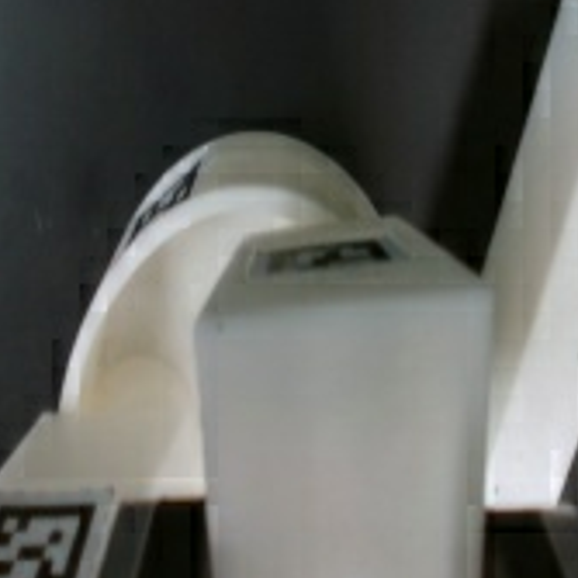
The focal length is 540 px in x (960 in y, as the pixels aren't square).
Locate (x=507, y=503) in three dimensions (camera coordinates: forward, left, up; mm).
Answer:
(142, -57, -31)

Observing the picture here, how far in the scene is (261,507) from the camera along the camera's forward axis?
74 millimetres

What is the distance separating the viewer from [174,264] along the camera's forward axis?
5.92 inches

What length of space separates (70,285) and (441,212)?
108mm

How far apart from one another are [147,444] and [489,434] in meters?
0.09

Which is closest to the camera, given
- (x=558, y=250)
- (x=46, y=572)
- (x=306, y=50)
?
(x=46, y=572)

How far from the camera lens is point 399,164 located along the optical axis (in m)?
0.15

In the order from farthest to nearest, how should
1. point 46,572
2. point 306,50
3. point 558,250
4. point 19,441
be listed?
point 19,441 > point 306,50 > point 558,250 > point 46,572

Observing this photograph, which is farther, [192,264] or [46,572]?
[192,264]

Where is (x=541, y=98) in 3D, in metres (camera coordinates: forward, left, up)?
(0.141, -0.066, 0.028)

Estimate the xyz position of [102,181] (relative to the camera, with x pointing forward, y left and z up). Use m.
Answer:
(0.155, 0.052, 0.017)

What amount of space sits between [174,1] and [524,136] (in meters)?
0.10

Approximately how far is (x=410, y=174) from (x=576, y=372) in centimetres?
5.1

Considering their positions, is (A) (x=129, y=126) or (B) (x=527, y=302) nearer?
(B) (x=527, y=302)

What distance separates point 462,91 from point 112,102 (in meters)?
0.10

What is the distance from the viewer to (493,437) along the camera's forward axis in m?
0.14

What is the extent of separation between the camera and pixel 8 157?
15.4 cm

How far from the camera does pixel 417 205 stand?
15.5cm

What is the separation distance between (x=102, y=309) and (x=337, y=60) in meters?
0.07

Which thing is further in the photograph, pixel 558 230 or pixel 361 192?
pixel 361 192

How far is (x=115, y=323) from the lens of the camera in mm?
141

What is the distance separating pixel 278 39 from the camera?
0.479 feet

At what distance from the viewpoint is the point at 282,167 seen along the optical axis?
0.459 ft
